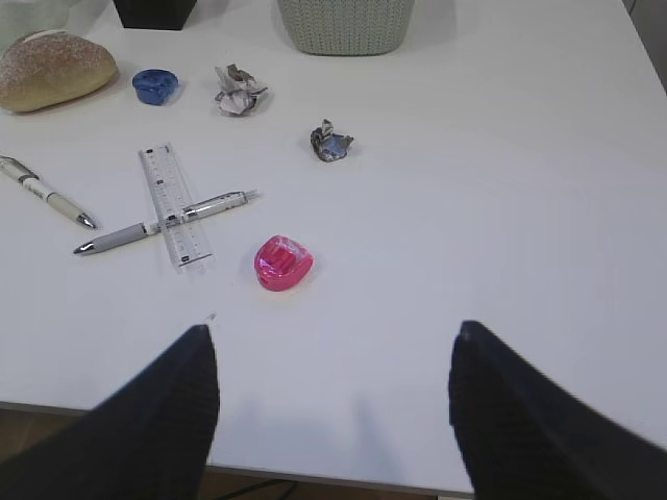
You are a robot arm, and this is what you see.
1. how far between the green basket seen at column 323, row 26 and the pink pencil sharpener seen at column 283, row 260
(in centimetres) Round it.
Around 27 centimetres.
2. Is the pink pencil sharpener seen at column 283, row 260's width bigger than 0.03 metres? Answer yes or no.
Yes
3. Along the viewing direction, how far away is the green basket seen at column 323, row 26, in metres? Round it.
I'd say 0.52 metres.
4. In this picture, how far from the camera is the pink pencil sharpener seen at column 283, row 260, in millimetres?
I'd say 376 millimetres.
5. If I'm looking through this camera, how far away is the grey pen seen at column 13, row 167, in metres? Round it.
The grey pen seen at column 13, row 167 sits about 0.46 metres away.
